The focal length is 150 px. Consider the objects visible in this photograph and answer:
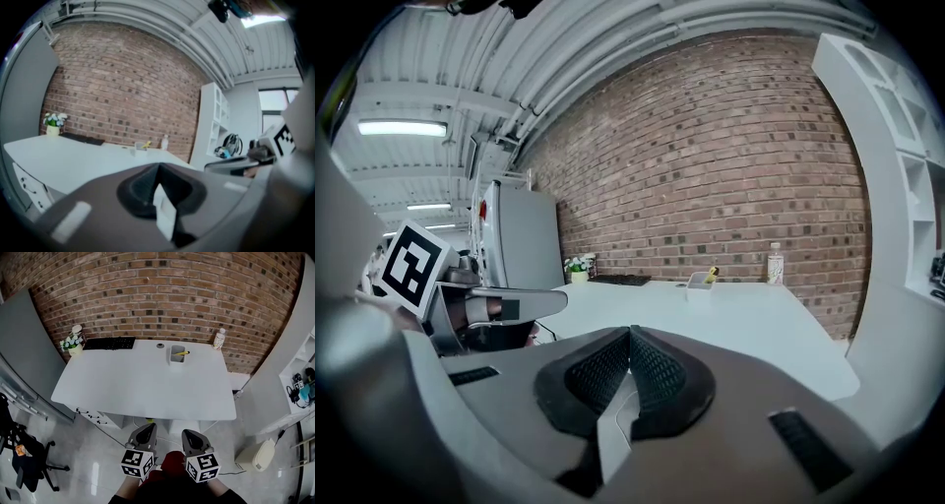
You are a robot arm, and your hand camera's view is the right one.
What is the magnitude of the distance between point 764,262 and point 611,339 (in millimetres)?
779

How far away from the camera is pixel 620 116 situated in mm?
826

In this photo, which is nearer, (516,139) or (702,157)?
(702,157)

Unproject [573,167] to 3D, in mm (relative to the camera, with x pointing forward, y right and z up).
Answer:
(1118, -488, 733)

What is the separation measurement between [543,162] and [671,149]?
4.740ft

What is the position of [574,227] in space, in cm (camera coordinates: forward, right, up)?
(118.3, -46.9, 21.7)

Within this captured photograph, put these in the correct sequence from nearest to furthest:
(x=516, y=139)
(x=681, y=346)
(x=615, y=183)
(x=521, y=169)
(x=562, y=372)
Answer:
(x=562, y=372) → (x=681, y=346) → (x=615, y=183) → (x=516, y=139) → (x=521, y=169)

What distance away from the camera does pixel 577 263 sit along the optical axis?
938 millimetres

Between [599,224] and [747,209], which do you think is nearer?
[747,209]

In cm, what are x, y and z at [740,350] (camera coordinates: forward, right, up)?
(23.6, 22.6, -20.2)

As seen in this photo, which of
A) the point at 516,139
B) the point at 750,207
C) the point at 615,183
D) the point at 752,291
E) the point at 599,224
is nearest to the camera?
the point at 752,291

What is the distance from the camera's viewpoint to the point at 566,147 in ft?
3.763

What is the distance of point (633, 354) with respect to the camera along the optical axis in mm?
95

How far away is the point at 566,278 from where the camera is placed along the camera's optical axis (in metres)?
1.261

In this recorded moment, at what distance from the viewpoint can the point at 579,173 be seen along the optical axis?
108.7 cm

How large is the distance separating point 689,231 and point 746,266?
1.066ft

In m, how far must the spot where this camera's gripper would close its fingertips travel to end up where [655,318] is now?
0.377

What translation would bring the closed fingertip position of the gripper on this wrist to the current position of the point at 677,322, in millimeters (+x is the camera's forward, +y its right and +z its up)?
(295, 143, -146)

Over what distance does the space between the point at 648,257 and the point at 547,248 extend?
2.688 ft

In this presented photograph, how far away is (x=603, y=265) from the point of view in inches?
41.84

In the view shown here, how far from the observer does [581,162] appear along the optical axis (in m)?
1.063

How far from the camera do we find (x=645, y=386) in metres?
0.078

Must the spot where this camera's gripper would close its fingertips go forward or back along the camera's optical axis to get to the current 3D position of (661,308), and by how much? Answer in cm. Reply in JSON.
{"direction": "forward", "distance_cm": 39.3}

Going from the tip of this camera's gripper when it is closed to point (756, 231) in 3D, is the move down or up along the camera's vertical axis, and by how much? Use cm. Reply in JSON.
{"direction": "up", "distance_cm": 15.4}

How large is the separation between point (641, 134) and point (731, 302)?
100.7 cm

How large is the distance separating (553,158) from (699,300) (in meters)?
1.748

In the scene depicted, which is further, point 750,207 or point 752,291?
point 750,207
